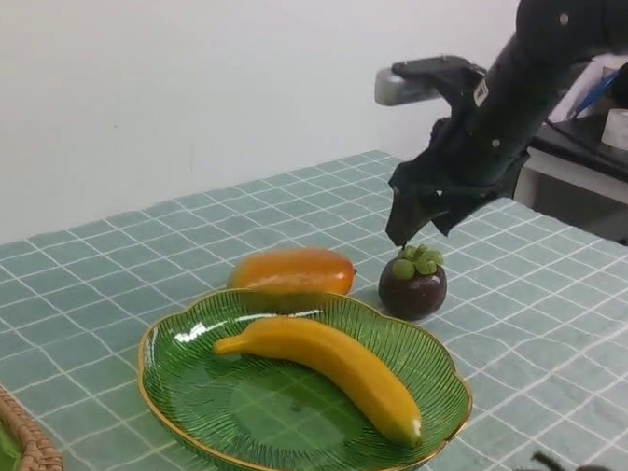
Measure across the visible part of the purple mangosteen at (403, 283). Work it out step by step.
Physical size: about 6.2 cm
Edge pixels: (378, 283), (446, 283)
Apparent size = 446 - 378 = 68 px
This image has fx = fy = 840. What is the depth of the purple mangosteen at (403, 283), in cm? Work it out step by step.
Distance = focal length * physical size / apparent size = 840 * 6.2 / 68 = 76.6 cm
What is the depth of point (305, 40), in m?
1.039
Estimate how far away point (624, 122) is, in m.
1.319
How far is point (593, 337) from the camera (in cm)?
80.4
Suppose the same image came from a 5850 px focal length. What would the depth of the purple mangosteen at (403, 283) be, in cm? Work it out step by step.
Distance = focal length * physical size / apparent size = 5850 * 6.2 / 68 = 533.4 cm
